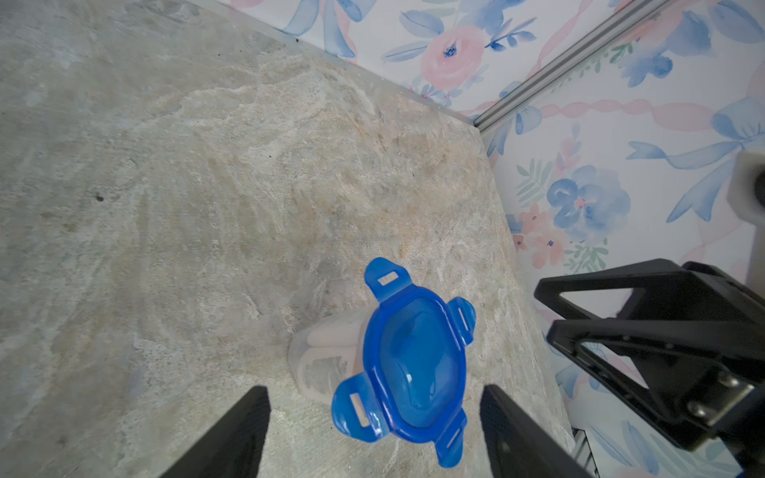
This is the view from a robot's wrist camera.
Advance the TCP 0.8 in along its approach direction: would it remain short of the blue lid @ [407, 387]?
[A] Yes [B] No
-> A
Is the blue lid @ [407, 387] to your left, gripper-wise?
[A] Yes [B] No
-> B
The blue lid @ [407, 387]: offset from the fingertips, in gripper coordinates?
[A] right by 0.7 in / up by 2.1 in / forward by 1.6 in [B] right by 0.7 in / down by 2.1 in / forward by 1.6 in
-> B
